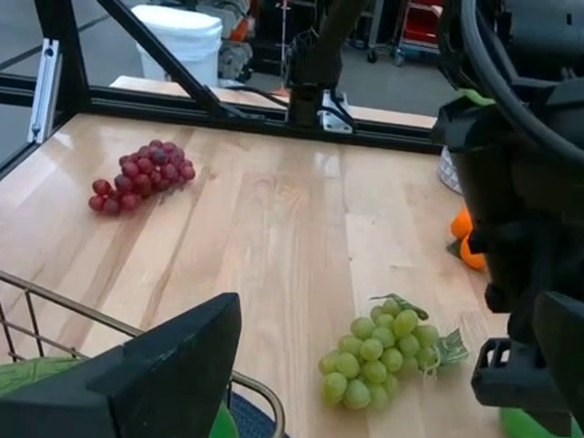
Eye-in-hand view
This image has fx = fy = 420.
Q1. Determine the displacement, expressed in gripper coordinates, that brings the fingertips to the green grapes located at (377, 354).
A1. right by 13mm; down by 146mm; forward by 180mm

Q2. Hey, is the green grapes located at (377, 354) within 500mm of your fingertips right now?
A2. yep

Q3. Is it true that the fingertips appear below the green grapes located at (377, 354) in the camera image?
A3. nope

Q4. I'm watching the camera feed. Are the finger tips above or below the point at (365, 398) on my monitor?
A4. above

